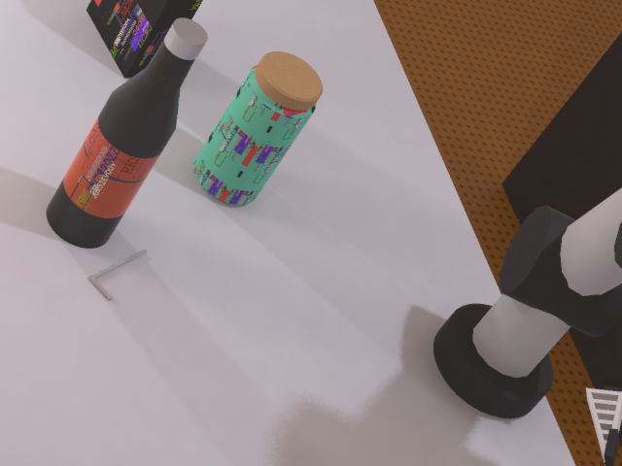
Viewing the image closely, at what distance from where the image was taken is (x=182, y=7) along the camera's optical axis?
1.685 m

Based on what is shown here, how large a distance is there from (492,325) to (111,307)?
0.352 metres

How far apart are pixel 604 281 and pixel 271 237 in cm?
32.1

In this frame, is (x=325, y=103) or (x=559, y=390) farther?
(x=559, y=390)

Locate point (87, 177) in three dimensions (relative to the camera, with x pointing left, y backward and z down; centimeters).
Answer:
(18.4, -150.1, -4.6)

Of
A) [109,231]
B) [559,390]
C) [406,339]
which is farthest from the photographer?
[559,390]

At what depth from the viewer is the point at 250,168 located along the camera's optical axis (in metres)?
1.642

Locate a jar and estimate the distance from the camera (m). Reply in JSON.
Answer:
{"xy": [258, 128], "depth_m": 1.612}

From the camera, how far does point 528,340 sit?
1.617 m

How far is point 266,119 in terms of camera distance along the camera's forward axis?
160.4 centimetres

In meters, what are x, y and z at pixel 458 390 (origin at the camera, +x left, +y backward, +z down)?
(-0.133, -1.645, 0.143)

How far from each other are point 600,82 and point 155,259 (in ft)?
6.218

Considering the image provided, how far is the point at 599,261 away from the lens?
1.515 meters

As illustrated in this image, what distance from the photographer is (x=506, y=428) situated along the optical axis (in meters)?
1.654

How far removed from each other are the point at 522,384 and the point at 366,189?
0.270 m

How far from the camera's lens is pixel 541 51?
3973 millimetres

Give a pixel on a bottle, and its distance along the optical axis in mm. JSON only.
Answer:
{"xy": [124, 143], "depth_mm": 1468}

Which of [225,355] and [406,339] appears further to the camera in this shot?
[406,339]

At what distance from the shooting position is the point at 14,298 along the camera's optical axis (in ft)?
4.827
